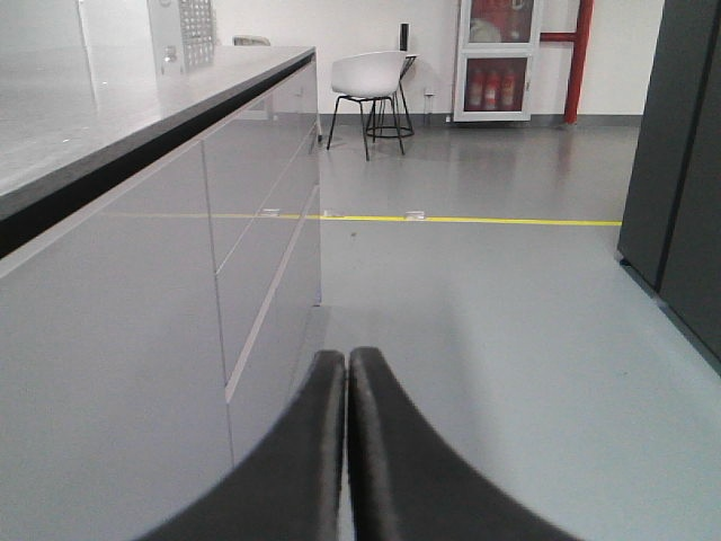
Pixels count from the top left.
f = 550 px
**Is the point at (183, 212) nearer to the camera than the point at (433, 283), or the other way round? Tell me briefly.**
It looks like the point at (183, 212) is nearer.

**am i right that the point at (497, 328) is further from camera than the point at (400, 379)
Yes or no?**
yes

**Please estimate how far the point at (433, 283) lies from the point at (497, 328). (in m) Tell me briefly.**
It comes to 0.41 meters.

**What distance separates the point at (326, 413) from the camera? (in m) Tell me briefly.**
0.09 meters from the camera.

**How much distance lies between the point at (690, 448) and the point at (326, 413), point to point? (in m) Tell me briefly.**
Just about 1.67 meters.

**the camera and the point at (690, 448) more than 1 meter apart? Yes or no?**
yes

